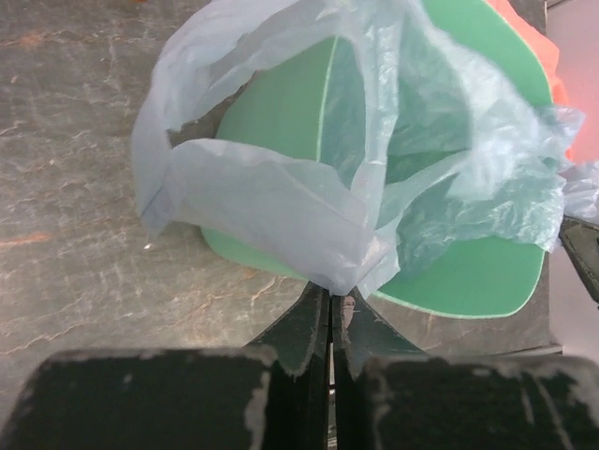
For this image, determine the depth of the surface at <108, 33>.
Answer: It's 39.3 centimeters away.
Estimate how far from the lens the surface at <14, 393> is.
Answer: Looks like 34.8 centimeters.
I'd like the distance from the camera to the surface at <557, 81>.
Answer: It's about 71.0 centimeters away.
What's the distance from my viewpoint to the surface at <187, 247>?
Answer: Maybe 41.9 centimeters.
